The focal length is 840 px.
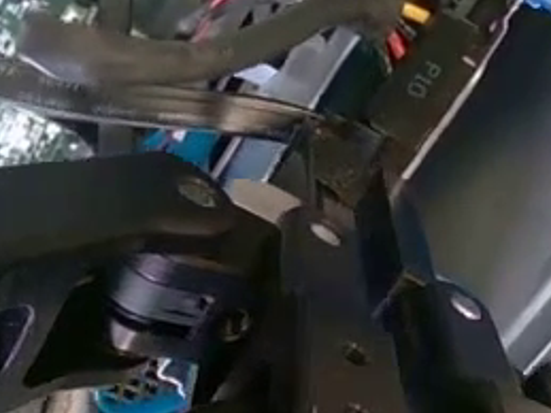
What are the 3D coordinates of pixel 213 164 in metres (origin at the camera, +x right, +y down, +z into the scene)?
(-0.015, -0.010, 0.212)

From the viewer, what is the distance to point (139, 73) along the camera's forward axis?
109mm

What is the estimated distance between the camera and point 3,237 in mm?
85

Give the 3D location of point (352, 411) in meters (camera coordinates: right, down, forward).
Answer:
(0.008, 0.020, 0.082)

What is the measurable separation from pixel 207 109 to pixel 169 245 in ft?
0.11

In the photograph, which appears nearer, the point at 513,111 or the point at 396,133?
the point at 396,133

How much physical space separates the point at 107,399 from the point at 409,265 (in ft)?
0.49

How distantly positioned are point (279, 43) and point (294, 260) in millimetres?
39

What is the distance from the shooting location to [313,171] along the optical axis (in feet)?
0.42

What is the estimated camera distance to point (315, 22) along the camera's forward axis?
0.13 meters

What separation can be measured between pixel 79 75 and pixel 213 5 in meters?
0.12

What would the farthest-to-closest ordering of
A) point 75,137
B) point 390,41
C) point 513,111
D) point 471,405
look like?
point 75,137
point 513,111
point 390,41
point 471,405

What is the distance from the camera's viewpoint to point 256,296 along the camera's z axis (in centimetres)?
10.7

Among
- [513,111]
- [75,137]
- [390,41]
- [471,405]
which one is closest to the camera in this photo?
[471,405]

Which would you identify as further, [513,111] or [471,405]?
[513,111]

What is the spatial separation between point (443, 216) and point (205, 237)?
0.476 ft

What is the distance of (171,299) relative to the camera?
0.346ft

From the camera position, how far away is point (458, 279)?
0.22m

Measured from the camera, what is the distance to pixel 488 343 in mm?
108

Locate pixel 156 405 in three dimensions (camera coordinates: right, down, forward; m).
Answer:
(-0.035, 0.059, 0.249)

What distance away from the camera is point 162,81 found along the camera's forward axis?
0.11 m

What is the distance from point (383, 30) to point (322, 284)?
0.06 m
